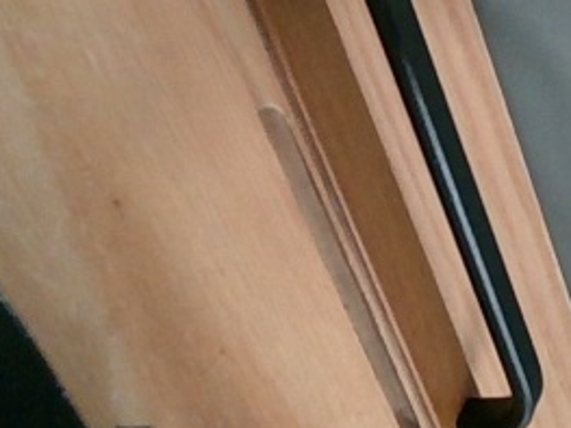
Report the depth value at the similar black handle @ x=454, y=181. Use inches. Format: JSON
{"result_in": 8.7}

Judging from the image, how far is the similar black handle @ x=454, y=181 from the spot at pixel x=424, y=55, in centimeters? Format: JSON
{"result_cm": 3.5}

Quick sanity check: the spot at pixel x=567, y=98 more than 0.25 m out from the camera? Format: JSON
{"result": true}

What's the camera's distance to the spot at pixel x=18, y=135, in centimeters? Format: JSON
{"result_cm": 14.8}

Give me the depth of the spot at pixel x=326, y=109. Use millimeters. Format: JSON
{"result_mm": 227}

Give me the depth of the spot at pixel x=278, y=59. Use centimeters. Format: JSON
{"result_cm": 21.4}

